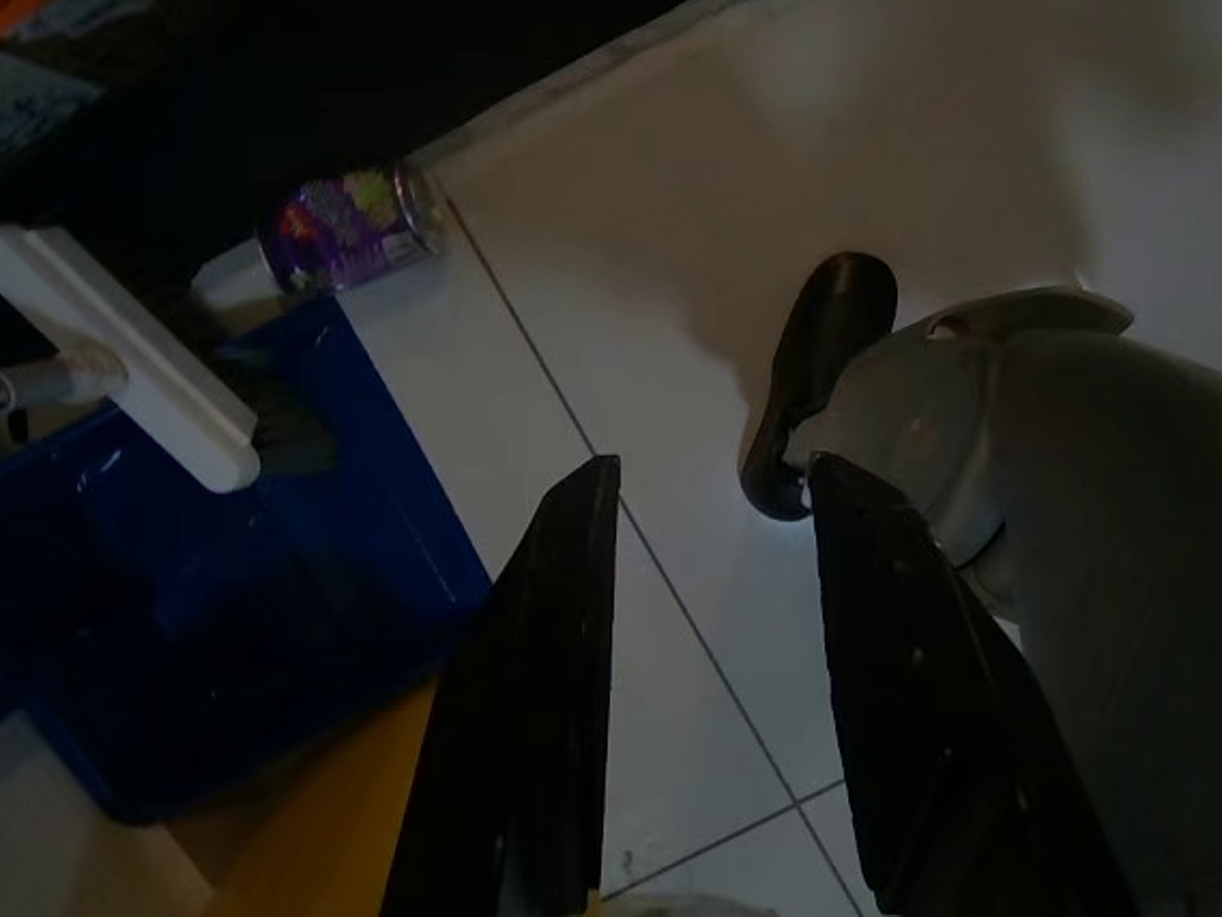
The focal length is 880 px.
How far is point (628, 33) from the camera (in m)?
0.57
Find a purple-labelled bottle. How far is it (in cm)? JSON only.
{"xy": [342, 233], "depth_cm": 52.7}
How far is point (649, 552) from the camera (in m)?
0.65
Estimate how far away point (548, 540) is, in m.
0.09
